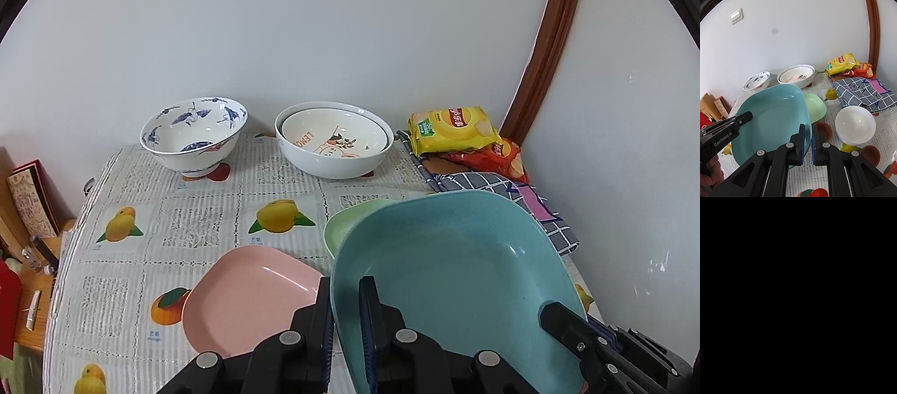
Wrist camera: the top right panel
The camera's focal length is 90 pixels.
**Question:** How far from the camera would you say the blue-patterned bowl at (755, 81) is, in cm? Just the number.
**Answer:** 56.6

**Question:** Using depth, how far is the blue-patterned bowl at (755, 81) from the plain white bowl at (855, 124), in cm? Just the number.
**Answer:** 59.3

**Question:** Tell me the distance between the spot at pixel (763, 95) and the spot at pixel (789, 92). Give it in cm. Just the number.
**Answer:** 5.4

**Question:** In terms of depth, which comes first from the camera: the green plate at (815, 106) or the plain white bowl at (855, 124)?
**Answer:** plain white bowl

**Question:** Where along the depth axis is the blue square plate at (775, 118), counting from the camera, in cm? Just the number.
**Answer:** 16.6

